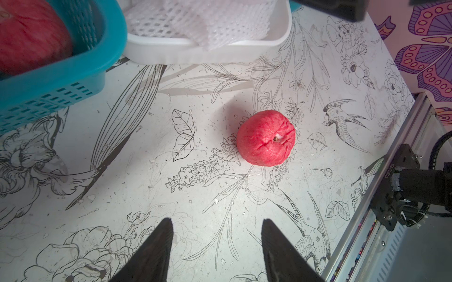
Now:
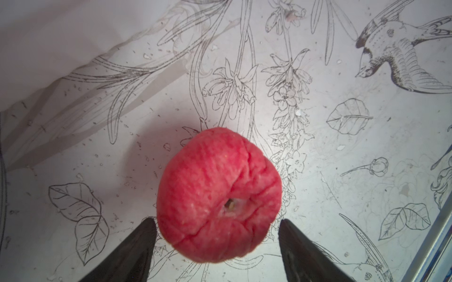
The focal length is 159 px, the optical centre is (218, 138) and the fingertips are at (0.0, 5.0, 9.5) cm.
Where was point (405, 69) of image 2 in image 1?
[342, 130]
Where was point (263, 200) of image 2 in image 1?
[289, 136]
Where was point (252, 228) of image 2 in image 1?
[286, 146]
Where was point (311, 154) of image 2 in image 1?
[298, 151]
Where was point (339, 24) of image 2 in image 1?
[317, 98]
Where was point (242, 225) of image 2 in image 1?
[282, 144]
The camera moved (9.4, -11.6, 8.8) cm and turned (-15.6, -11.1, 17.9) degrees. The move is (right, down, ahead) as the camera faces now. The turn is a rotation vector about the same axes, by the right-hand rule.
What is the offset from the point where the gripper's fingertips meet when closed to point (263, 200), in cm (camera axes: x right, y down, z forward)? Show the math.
Match in image 1: (289, 136)
Lens distortion: small
With the camera's turn undone = (289, 136) rotated by (15.6, 11.1, -17.9) degrees = (324, 57)
Parallax in y = 57 − 200 = -143 px
Pixels from centre = 57 − 138 = -81 px
Depth = (focal length × move down − pixels from centre × move ahead) ÷ parallax = (159 × (-11.6) − (-81) × 8.8) ÷ (-143) = (-1844.4 − (-712.8)) ÷ (-143) = -1131.6 ÷ (-143) = 7.9 cm
Right of the camera ≈ 2.2 cm
Down from the camera ≈ 2.9 cm
From the fingertips = (right, down, depth) − fingertips = (2.2, 2.9, 7.9) − (0.0, 5.0, 9.5) = (2.2, -2.1, -1.6) cm
Would the fingertips close on that exact spot? no
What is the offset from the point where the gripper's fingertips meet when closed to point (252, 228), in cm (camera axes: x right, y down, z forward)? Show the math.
Match in image 1: (286, 146)
Lens distortion: small
With the camera's turn undone = (286, 146) rotated by (15.6, 11.1, -17.9) degrees = (322, 71)
Parallax in y = 71 − 228 = -157 px
Pixels from centre = 71 − 138 = -67 px
Depth = (focal length × move down − pixels from centre × move ahead) ÷ parallax = (159 × (-11.6) − (-67) × 8.8) ÷ (-157) = (-1844.4 − (-589.6)) ÷ (-157) = -1254.8 ÷ (-157) = 8.0 cm
Right of the camera ≈ 1.7 cm
Down from the camera ≈ 4.2 cm
From the fingertips = (right, down, depth) − fingertips = (1.7, 4.2, 8.0) − (0.0, 5.0, 9.5) = (1.7, -0.8, -1.5) cm
Would the fingertips close on that exact spot? maybe
